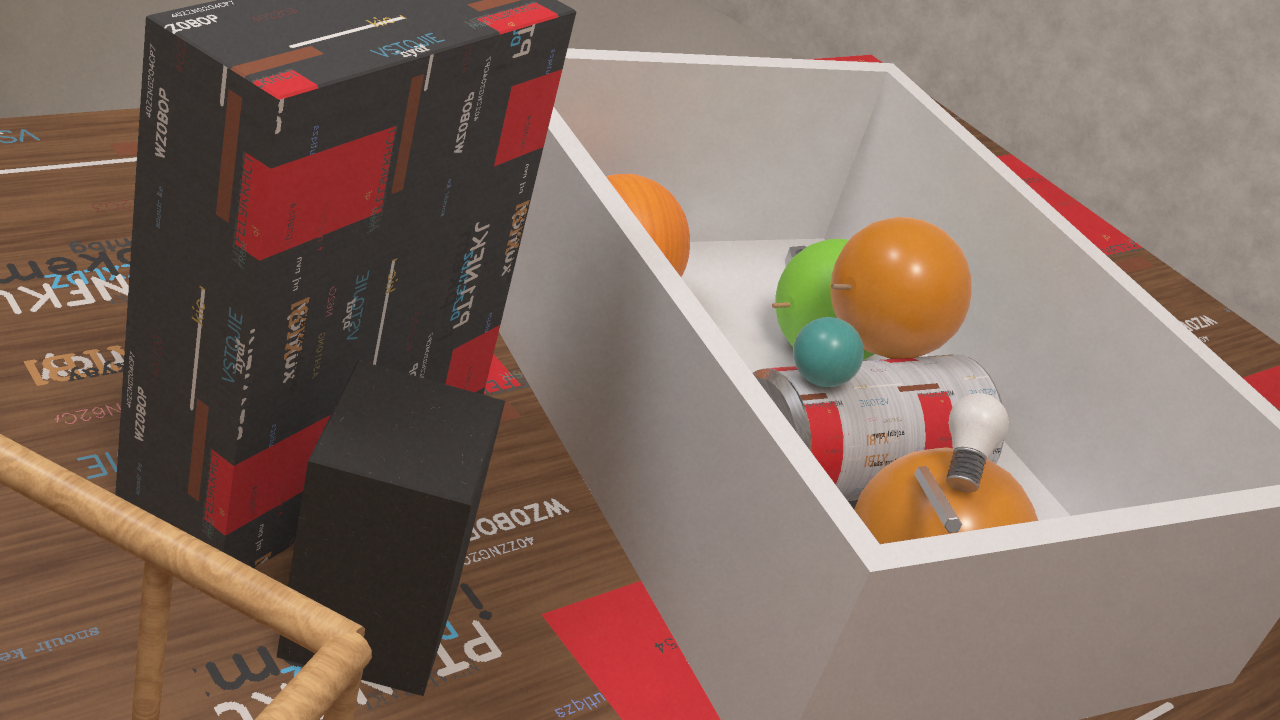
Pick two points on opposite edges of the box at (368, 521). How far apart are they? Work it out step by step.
True span ~ 5.9 cm
Opposite edges: (301, 504), (467, 548)
Span in the image = sqrt((467 - 301)**2 + (548 - 504)**2) = 172 px
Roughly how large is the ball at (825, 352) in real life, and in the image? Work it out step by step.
True span ~ 3.1 cm
Opposite edges: (793, 352), (863, 352)
Span in the image = 863 - 793 = 70 px
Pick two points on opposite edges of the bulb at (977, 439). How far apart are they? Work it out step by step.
True span ~ 4.0 cm
Opposite edges: (975, 490), (980, 393)
Span in the image = sqrt((980 - 975)**2 + (490 - 393)**2) = 97 px
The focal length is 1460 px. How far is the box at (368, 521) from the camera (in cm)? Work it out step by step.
Distance = focal length * true span / span in the image = 1460 * 5.9 / 172 = 50.1 cm
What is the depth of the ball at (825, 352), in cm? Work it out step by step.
Distance = focal length * true span / span in the image = 1460 * 3.1 / 70 = 64.7 cm
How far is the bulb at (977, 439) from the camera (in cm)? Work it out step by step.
Distance = focal length * true span / span in the image = 1460 * 4.0 / 97 = 60.2 cm
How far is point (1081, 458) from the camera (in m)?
0.739
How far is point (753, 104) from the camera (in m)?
0.829
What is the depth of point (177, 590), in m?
0.563
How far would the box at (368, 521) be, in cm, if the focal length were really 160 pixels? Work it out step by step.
Distance = focal length * true span / span in the image = 160 * 5.9 / 172 = 5.5 cm
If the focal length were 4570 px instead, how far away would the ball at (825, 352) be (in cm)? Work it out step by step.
Distance = focal length * true span / span in the image = 4570 * 3.1 / 70 = 202.4 cm
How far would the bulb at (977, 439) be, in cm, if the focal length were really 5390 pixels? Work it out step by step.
Distance = focal length * true span / span in the image = 5390 * 4.0 / 97 = 222.3 cm
